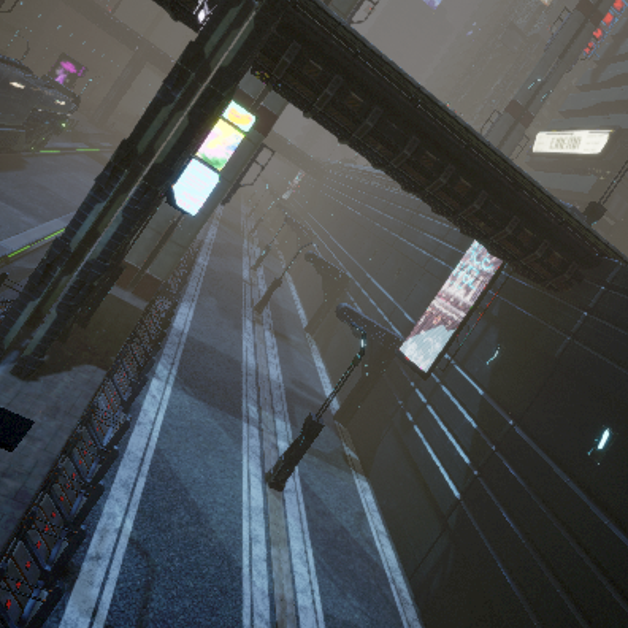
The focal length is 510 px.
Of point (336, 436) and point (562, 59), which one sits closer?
point (336, 436)

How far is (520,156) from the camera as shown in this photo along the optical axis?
63.3 m

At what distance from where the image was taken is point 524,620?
12468 mm

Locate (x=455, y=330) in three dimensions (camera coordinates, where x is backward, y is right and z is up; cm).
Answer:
(-1996, 573, -59)

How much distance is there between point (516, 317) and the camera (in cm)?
1773

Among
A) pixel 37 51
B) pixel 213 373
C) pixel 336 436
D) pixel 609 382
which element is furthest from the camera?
pixel 37 51

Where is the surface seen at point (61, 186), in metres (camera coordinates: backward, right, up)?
(-36.14, -17.03, 8.99)

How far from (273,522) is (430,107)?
12.5 metres

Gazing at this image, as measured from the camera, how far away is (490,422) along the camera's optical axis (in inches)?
648

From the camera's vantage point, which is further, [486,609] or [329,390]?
[329,390]

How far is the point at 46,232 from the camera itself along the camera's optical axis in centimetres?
2535

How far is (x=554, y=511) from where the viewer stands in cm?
1304

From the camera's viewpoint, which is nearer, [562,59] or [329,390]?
[329,390]

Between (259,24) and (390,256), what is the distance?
20852mm

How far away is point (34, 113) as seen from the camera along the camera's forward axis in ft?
98.6

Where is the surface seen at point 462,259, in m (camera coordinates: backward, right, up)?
(-23.21, 7.08, 2.64)

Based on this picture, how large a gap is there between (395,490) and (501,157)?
12774 mm

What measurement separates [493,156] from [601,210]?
34.6ft

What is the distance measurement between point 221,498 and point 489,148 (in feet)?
39.7

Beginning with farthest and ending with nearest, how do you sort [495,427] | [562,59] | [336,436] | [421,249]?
[562,59] > [421,249] > [336,436] > [495,427]

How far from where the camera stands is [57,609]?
10.0 m

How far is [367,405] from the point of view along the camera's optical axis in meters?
24.9

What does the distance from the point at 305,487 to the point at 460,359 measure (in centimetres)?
740
